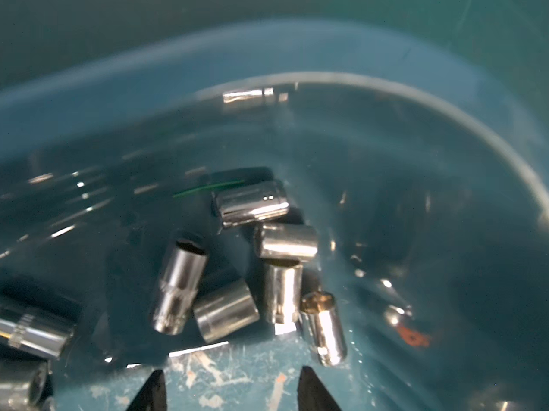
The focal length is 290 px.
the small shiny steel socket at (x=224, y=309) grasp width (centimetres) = 1.9
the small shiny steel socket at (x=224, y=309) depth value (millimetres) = 94
